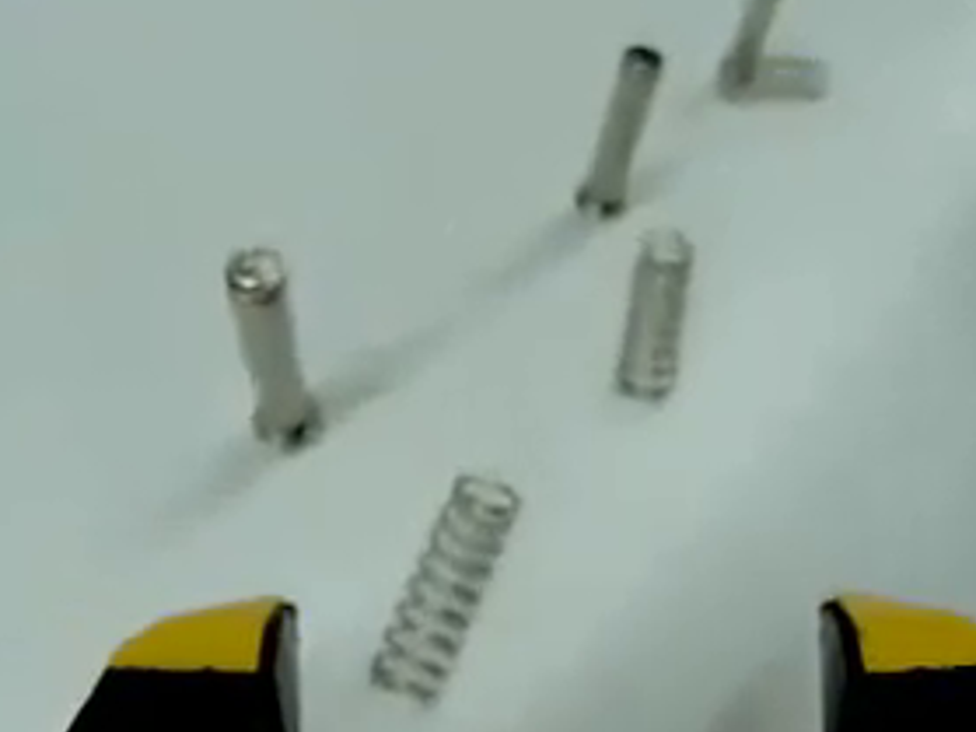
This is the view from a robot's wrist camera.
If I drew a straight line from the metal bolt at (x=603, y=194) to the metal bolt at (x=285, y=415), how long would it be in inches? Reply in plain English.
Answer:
Just about 4.8in.
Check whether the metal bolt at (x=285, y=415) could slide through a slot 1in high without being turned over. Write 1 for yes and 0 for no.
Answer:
0
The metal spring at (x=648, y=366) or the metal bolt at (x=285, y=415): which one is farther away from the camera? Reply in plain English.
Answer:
The metal spring is the farther one.
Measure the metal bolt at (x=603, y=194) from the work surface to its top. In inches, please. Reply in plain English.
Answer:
It stands 2.2in high.
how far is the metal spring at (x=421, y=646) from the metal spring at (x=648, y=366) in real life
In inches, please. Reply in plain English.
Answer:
Around 3.6in, point to point.
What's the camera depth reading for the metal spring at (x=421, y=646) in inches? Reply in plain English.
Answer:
The depth is 5.6in.
